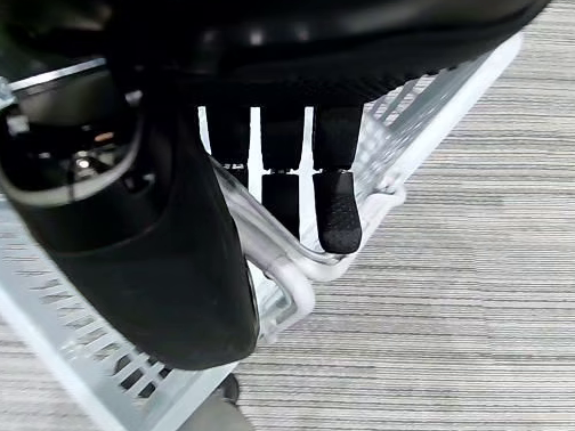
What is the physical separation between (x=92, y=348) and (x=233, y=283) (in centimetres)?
25.7

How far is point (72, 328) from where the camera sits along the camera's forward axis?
25.8cm

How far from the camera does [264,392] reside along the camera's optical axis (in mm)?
545

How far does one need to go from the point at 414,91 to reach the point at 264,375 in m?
0.459

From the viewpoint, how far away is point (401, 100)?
34.2 centimetres

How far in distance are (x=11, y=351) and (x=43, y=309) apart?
43.3 centimetres

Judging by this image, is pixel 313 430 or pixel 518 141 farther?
pixel 518 141

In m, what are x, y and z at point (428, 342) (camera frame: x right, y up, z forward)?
(0.228, -0.208, 0.586)

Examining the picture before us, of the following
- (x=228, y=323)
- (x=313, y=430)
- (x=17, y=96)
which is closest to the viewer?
(x=17, y=96)

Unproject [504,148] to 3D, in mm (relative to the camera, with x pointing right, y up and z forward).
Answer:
(417, 129, 708)

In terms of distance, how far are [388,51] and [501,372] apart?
67.2cm

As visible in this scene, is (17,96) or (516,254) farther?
(516,254)

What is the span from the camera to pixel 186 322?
71 mm

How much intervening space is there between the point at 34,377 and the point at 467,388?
695 mm

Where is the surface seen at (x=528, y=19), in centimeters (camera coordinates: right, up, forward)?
(4.1, 3.4, 6.3)

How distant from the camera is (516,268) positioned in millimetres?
635

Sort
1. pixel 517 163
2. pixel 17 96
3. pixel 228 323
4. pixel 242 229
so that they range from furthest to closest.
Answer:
pixel 517 163 → pixel 242 229 → pixel 228 323 → pixel 17 96

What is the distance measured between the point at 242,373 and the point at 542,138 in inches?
28.26

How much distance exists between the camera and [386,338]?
0.583m

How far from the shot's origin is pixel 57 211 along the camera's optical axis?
46 mm

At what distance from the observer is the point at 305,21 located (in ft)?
0.159

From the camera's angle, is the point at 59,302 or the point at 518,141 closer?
the point at 59,302

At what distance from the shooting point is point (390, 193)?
0.241 m
